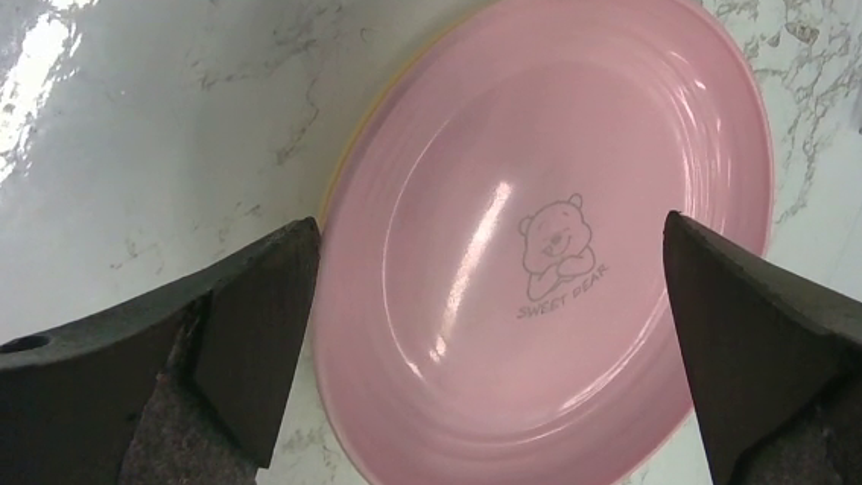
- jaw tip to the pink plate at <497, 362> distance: 11 cm
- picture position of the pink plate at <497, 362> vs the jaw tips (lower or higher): lower
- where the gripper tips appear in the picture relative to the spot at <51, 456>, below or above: above
